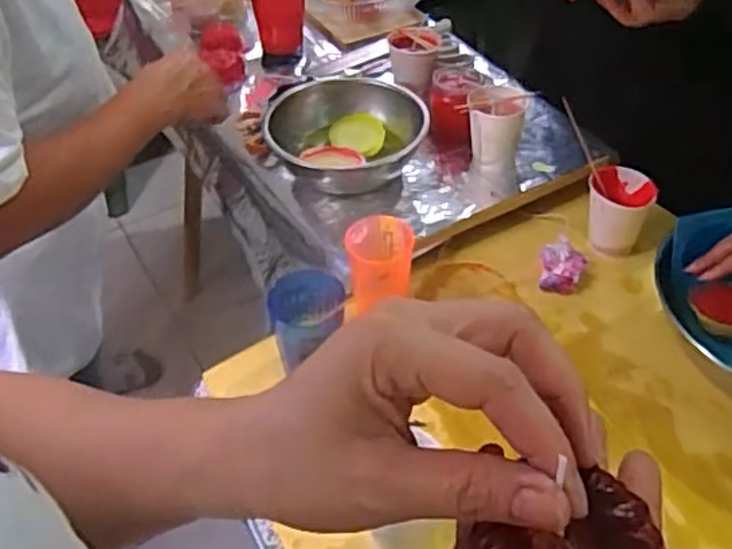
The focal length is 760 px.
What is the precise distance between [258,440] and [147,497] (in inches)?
2.23

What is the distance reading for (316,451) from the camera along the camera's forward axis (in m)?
0.261

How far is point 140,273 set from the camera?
177.8cm

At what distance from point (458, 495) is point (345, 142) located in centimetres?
73.0

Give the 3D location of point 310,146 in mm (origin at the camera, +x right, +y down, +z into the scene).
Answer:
(-64, -157, 903)

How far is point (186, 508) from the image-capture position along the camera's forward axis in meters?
0.301

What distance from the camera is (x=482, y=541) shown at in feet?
0.849

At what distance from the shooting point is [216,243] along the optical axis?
5.840ft

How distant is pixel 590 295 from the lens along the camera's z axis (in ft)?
2.742

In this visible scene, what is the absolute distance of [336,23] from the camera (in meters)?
1.155

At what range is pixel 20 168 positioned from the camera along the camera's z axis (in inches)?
24.80

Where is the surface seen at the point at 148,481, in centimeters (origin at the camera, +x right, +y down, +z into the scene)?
(-7.8, 7.3, 30.4)

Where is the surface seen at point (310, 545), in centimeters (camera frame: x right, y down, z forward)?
(-4.0, 21.2, 66.1)

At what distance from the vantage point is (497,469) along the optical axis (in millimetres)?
249
